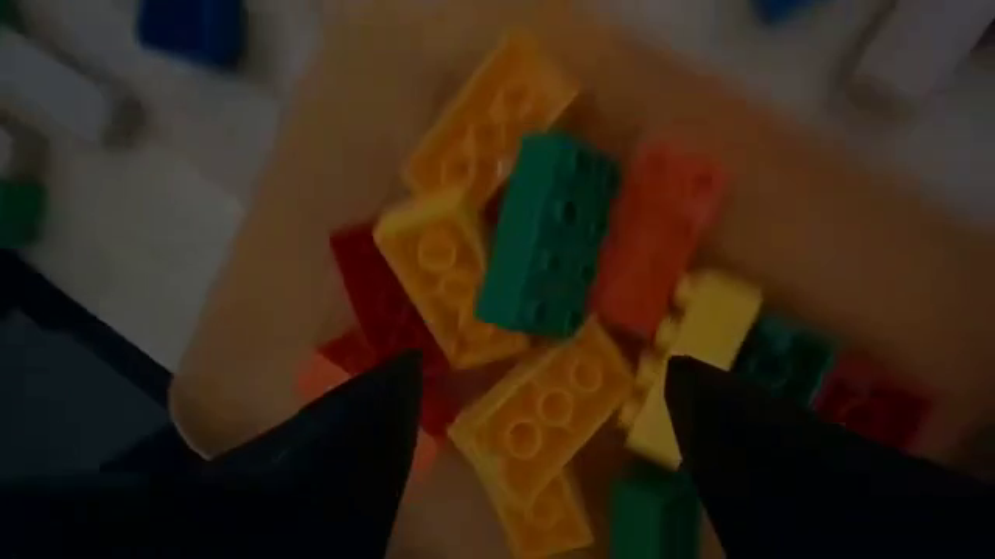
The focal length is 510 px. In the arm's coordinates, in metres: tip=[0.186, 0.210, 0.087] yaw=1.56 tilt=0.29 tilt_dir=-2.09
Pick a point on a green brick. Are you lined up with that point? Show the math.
Green brick: at (548, 233)
Where the gripper would land: (581, 298)
Gap right in the picture ≈ -0.010 m
Gap up in the picture ≈ 0.023 m
Picture right, in the arm's axes = (cos(yaw), sin(yaw)) = (cos(1.56), sin(1.56)) = (0.011, 1.000)
Picture up, in the arm's axes = (-sin(yaw), cos(yaw)) = (-1.000, 0.011)
Move = gap right · picture right + gap up · picture up = -0.010 · (0.011, 1.000) + 0.023 · (-1.000, 0.011) = (-0.023, -0.010) m
Goal = tip + move = (0.186, 0.210) + (-0.023, -0.010) = (0.163, 0.200) m
Distance to move = √((-0.023)² + (-0.010)²) = 0.025 m
Lined up (within 0.02 m)? 0.025 ≥ 0.02, so no
